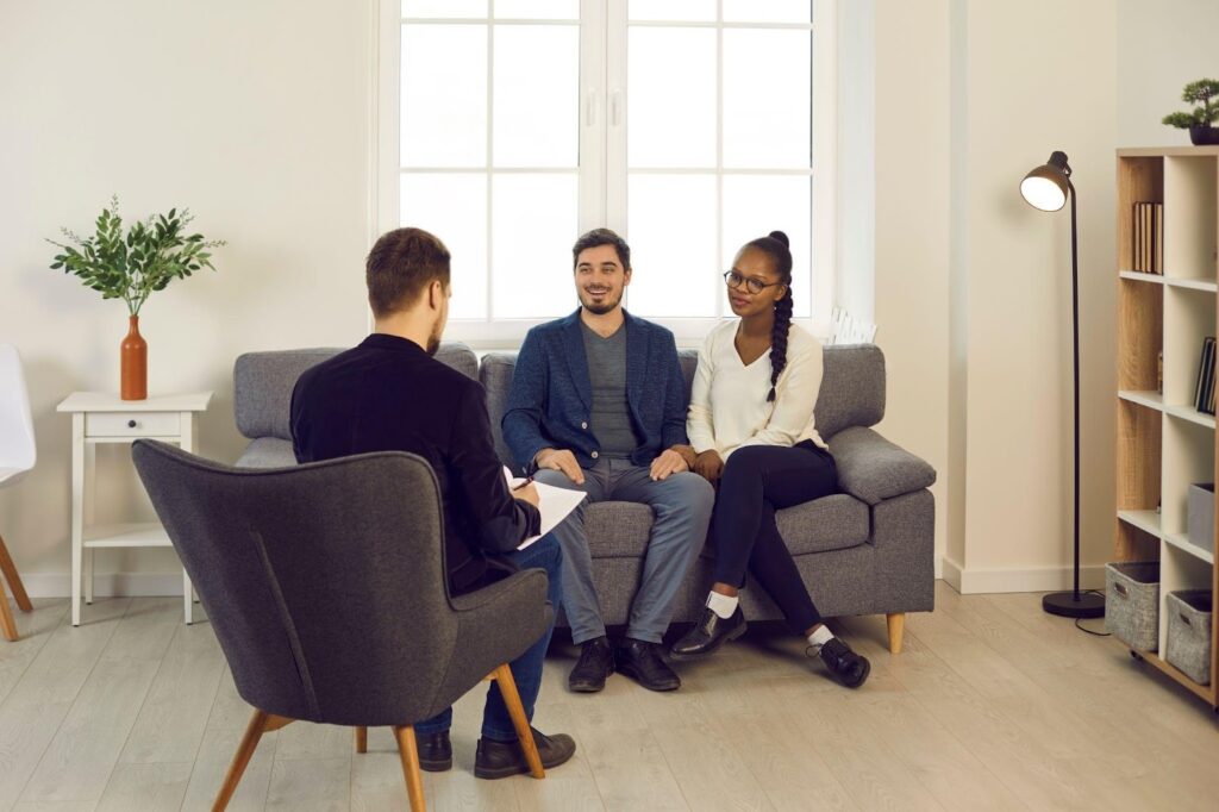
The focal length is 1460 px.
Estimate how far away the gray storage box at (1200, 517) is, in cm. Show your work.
Opposite edges: (1200, 483), (1200, 548)
True span ≈ 16.8 cm
Span in pixels = 548 - 483 = 65 px
Depth = focal length * true span / span in pixels = 1460 * 16.8 / 65 = 377.4 cm
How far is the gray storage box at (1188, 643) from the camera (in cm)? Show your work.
Opposite edges: (1192, 589), (1192, 681)
True span ≈ 23.9 cm
Span in pixels = 681 - 589 = 92 px
Depth = focal length * true span / span in pixels = 1460 * 23.9 / 92 = 379.3 cm
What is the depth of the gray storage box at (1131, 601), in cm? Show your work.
Opposite edges: (1136, 561), (1136, 652)
True span ≈ 25.3 cm
Span in pixels = 652 - 561 = 91 px
Depth = focal length * true span / span in pixels = 1460 * 25.3 / 91 = 405.9 cm
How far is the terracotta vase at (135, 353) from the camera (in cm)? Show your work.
Opposite edges: (133, 314), (133, 401)
True span ≈ 27.7 cm
Span in pixels = 401 - 314 = 87 px
Depth = focal length * true span / span in pixels = 1460 * 27.7 / 87 = 464.9 cm
